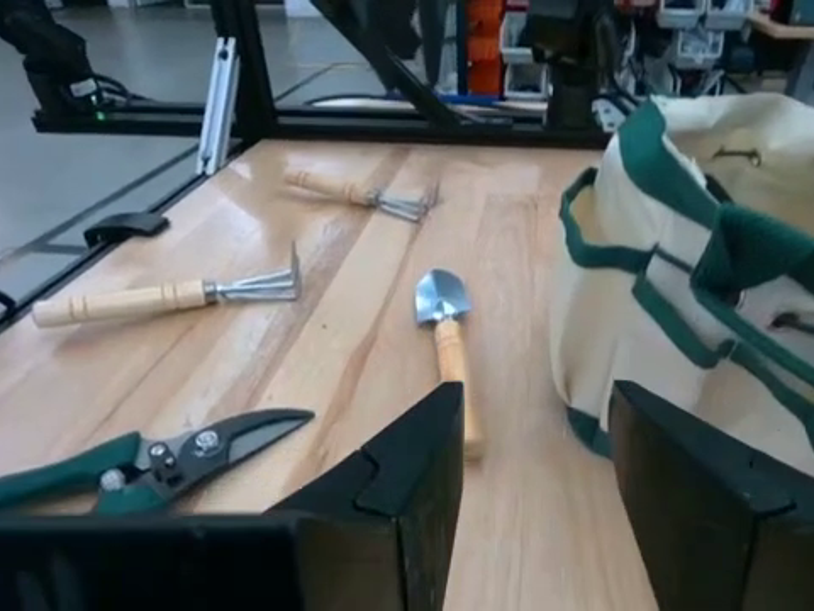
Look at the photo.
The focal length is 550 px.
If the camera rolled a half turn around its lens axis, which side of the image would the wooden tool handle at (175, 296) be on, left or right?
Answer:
right
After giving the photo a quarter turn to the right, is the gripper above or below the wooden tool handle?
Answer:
below
